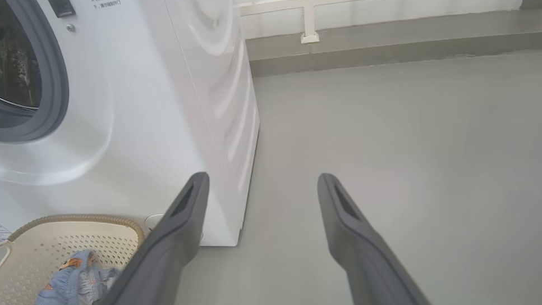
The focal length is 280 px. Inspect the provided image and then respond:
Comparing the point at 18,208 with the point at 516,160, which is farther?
the point at 516,160

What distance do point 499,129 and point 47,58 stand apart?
88.2cm

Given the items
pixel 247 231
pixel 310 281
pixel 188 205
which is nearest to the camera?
pixel 188 205

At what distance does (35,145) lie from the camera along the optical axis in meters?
0.388

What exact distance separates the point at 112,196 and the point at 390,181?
1.756 feet

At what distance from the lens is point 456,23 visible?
0.977 m

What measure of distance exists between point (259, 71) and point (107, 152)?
0.742 metres

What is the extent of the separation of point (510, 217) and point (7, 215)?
0.935m

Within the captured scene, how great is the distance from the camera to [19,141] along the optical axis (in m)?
0.383

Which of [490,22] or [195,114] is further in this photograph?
[490,22]

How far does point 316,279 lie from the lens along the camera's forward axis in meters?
0.470

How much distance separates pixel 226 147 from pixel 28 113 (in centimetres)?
31.2

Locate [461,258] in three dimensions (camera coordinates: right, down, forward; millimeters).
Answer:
(307, 171, 464)

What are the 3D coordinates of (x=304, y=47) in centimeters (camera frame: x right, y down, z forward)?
(12.3, -39.0, 101.2)

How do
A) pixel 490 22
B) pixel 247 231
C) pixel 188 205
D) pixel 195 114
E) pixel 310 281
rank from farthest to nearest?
pixel 490 22 > pixel 247 231 > pixel 310 281 > pixel 195 114 > pixel 188 205

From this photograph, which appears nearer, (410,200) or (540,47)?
(410,200)

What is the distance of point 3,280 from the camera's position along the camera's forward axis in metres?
0.428

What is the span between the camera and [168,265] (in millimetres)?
66

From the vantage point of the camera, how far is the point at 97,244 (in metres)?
0.490

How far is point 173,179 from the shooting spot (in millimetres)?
388

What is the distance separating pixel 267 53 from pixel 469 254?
0.839 m

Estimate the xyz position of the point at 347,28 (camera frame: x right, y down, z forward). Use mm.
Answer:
(303, -493, 1088)

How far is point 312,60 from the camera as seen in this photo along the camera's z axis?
98.8 cm
